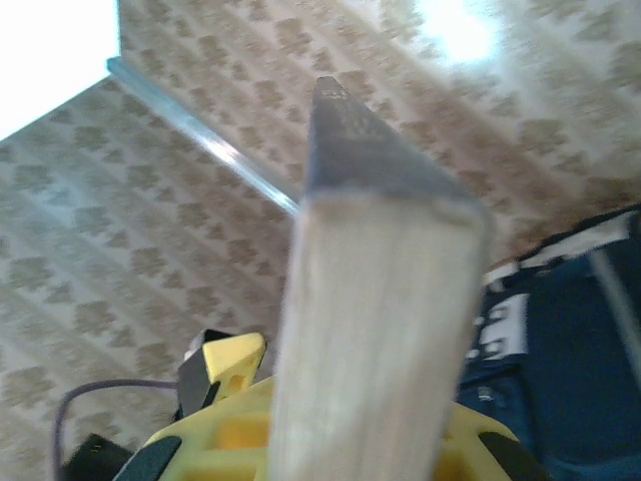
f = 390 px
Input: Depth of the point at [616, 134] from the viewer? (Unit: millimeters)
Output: 531mm.
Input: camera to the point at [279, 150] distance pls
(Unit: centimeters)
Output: 88.4cm.
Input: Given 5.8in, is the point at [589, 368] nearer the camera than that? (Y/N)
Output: N.
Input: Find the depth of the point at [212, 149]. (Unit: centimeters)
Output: 93.8cm.
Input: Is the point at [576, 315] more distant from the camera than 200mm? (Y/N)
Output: Y.
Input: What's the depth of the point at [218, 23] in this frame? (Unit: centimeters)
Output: 71.4cm.
